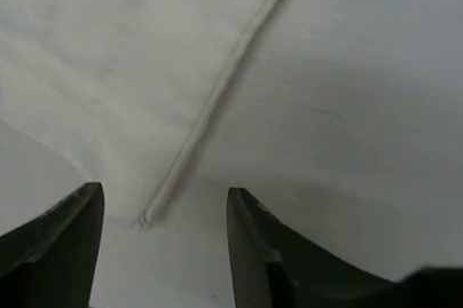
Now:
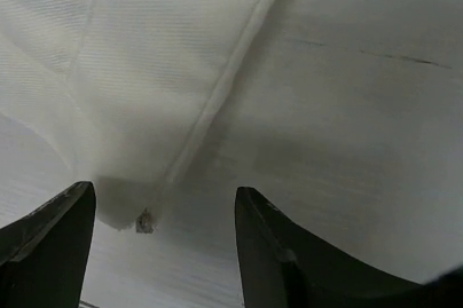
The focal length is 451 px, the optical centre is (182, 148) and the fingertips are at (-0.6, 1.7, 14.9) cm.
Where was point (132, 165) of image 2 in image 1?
[136, 180]
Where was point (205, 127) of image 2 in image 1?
[189, 152]
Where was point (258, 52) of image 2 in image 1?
[224, 103]
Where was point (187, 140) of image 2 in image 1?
[176, 160]
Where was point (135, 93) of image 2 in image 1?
[142, 127]
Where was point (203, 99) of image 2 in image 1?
[188, 131]
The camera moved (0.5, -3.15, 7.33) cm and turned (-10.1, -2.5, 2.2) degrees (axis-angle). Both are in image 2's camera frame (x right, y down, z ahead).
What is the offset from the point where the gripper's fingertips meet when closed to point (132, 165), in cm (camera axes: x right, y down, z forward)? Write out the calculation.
In image 1: (136, 180)
Lens distortion: small
Without the rotation = (136, 180) rotated by (10.1, 2.5, -2.2) degrees = (155, 102)
Parallax in y = 102 − 165 = -63 px
Pixels from centre = 102 − 148 = -46 px
Depth = (focal length × move down − pixels from centre × move ahead) / parallax = (451 × (-3.15) − (-46) × 7.33) / (-63) = (-1420.65 − (-337.18)) / (-63) = -1083.47 / (-63) = 17.2 cm
Right of the camera = (x − centre x) × depth / focal length = (132 − 182) × 17.2 / 451 = -1.9 cm
Down from the camera = (y − centre y) × depth / focal length = (165 − 148) × 17.2 / 451 = 0.6 cm
From the fingertips = (right, down, depth) − fingertips = (-1.9, 0.6, 17.2) − (-0.6, 1.7, 14.9) = (-1.3, -1.1, 2.3) cm
Between the fingers? no
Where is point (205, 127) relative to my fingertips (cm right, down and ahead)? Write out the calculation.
In image 1: (189, 152)
Lens distortion: small
Without the rotation = (189, 152) rotated by (10.1, 2.5, -2.2) degrees = (208, 71)
Parallax in y = 71 − 127 = -56 px
Pixels from centre = 71 − 148 = -77 px
Depth = (focal length × move down − pixels from centre × move ahead) / parallax = (451 × (-3.15) − (-77) × 7.33) / (-56) = (-1420.65 − (-564.41)) / (-56) = -856.24 / (-56) = 15.3 cm
Right of the camera = (x − centre x) × depth / focal length = (205 − 182) × 15.3 / 451 = 0.8 cm
Down from the camera = (y − centre y) × depth / focal length = (127 − 148) × 15.3 / 451 = -0.7 cm
From the fingertips = (right, down, depth) − fingertips = (0.8, -0.7, 15.3) − (-0.6, 1.7, 14.9) = (1.4, -2.4, 0.4) cm
Between the fingers? no
